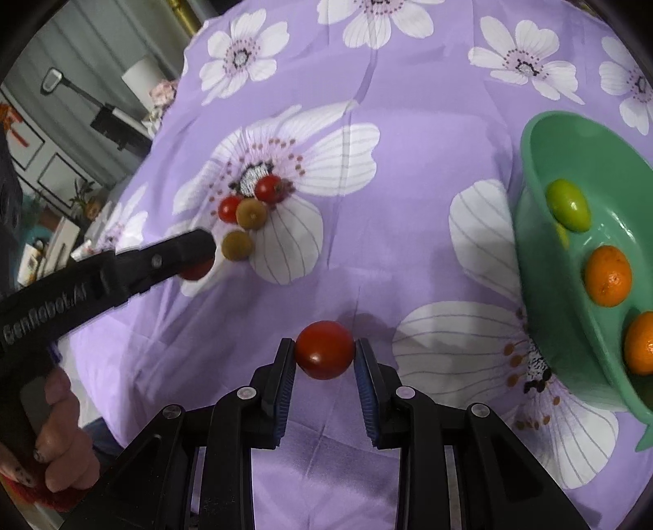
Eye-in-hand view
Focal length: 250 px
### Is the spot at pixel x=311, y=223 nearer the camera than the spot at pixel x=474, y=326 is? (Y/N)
N.

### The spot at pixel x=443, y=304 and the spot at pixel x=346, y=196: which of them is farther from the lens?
The spot at pixel x=346, y=196.

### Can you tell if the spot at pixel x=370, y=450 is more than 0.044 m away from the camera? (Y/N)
Y.

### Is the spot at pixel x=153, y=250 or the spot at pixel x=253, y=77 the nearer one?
The spot at pixel x=153, y=250.

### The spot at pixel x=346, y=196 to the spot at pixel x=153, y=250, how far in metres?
Around 0.15 m.

